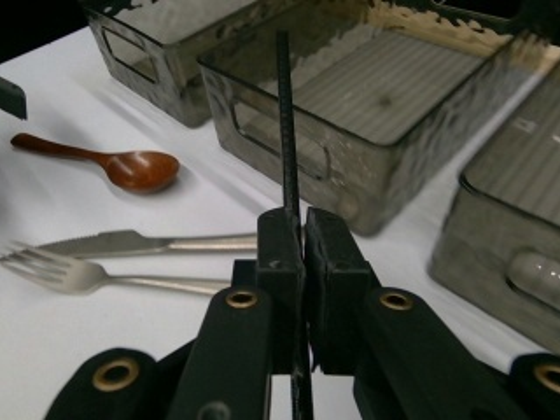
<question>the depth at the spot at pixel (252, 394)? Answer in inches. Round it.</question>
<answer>roughly 2 in</answer>
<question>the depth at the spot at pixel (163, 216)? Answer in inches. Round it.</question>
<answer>roughly 10 in</answer>
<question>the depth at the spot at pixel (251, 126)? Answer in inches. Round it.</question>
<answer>roughly 10 in</answer>
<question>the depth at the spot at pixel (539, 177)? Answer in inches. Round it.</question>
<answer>roughly 10 in</answer>
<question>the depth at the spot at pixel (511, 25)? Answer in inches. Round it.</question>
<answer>roughly 14 in</answer>
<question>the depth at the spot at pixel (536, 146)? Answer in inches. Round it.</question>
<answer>roughly 11 in</answer>
